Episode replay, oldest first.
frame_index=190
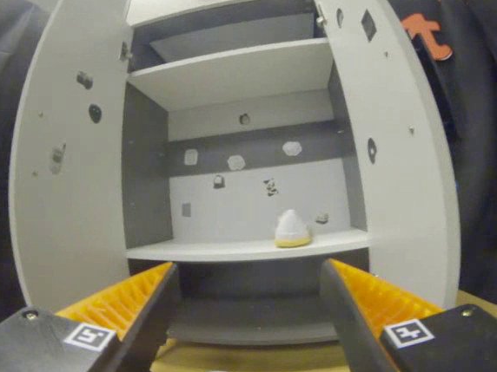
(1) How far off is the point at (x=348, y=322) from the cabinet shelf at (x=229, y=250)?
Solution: 422 millimetres or so.
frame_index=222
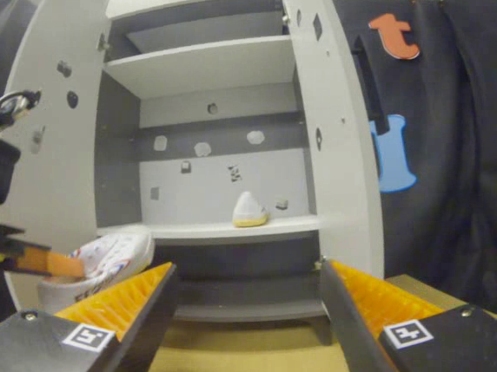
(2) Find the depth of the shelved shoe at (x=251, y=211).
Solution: It's 540 millimetres away.
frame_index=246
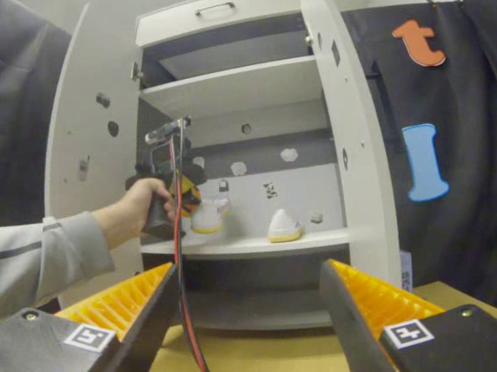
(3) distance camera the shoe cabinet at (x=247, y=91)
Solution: Approximately 758 millimetres.
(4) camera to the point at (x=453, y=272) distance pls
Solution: The camera is 816 millimetres from the point at (x=453, y=272).
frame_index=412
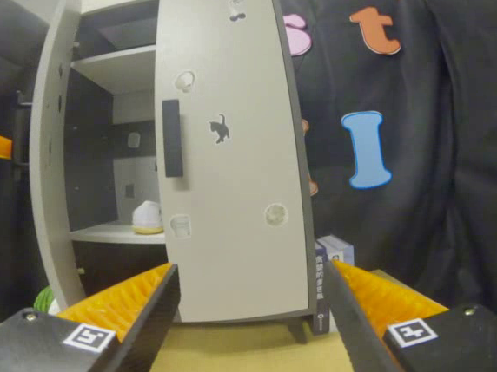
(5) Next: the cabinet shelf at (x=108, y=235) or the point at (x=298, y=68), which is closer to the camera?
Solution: The cabinet shelf at (x=108, y=235) is closest.
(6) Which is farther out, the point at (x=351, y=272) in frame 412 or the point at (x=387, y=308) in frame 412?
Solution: The point at (x=351, y=272) in frame 412 is further.
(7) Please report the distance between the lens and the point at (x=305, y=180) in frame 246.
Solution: The camera is 820 millimetres from the point at (x=305, y=180) in frame 246.
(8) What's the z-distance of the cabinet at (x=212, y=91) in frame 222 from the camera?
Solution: 824 millimetres from the camera.
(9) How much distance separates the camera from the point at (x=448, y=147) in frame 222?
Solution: 866 millimetres or so.
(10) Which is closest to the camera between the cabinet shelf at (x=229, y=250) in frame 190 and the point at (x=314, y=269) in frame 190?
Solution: That's the cabinet shelf at (x=229, y=250) in frame 190.
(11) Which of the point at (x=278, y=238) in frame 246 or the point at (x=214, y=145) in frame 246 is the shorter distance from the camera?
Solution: That's the point at (x=278, y=238) in frame 246.
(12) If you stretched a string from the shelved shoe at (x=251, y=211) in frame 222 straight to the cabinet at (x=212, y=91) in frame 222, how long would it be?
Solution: It comes to 497 millimetres.
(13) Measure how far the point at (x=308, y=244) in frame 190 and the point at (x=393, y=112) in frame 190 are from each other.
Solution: I'd say 312 millimetres.
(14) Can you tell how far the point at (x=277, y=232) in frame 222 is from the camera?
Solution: Maybe 498 millimetres.
